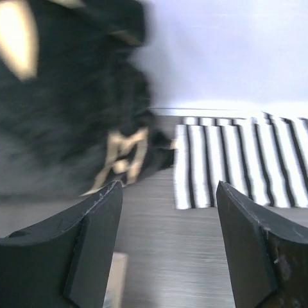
Query: L/R offset to the striped cloth at (x=246, y=161) from the tips? Tell me briefly.
Result: 6.1 inches to the right or so.
Query: What's the depth to the striped cloth at (x=246, y=161)? Tell me briefly.
Result: It's 20.5 inches away.
